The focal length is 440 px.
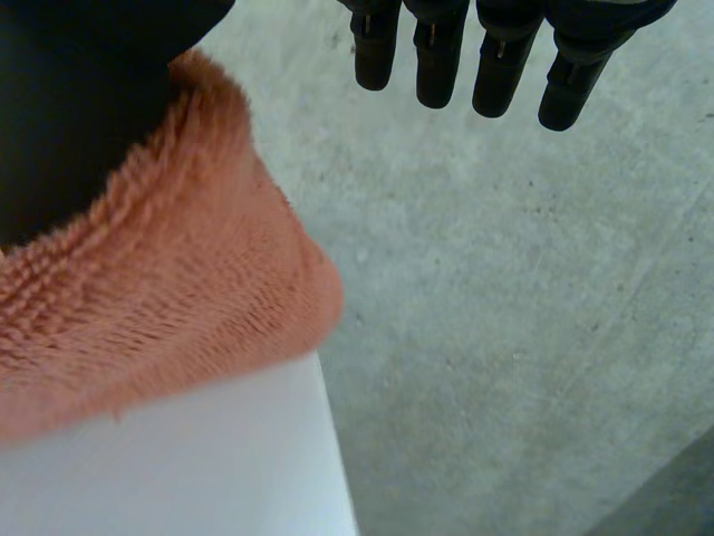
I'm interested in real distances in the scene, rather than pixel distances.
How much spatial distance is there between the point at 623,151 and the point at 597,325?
0.27 meters

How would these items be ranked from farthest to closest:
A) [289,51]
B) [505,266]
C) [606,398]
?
[606,398], [505,266], [289,51]

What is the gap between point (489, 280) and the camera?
2.037 ft

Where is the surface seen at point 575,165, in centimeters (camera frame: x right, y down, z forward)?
(29.3, -13.0, 57.8)

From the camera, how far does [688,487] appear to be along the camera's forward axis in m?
0.91

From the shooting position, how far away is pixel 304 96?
0.48 meters

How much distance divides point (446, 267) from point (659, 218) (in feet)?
1.08

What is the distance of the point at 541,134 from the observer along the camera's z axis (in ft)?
1.81

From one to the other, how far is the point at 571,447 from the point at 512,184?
1.725 feet

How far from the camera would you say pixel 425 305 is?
617mm

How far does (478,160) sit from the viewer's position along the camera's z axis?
1.806ft

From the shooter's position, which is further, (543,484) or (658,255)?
(543,484)

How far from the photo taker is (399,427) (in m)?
0.70

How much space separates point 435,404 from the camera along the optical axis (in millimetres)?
696

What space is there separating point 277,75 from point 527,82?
296 mm

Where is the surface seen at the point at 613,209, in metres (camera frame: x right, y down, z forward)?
(0.366, -0.077, 0.614)

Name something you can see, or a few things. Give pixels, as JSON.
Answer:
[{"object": "towel", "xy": [146, 303]}]

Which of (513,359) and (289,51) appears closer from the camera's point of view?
(289,51)
